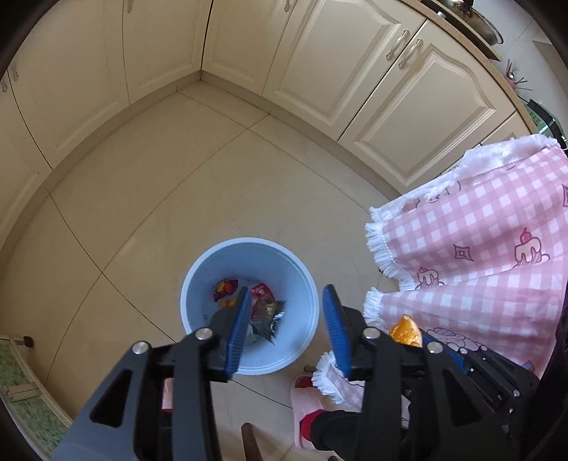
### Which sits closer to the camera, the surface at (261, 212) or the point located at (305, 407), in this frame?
point located at (305, 407)

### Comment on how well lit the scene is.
Reasonably well lit, with soft indoor light.

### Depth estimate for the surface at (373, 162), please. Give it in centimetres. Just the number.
82.4

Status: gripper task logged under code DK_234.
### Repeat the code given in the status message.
DK_234

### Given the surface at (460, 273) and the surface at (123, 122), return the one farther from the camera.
surface at (123, 122)

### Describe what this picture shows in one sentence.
A robotic gripper is above a light blue bin with a few items inside, on a beige tiled kitchen floor beside cream cabinets and a pink checked cloth.

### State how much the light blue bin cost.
Can't tell from the photo.

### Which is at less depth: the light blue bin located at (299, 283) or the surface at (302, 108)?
light blue bin located at (299, 283)

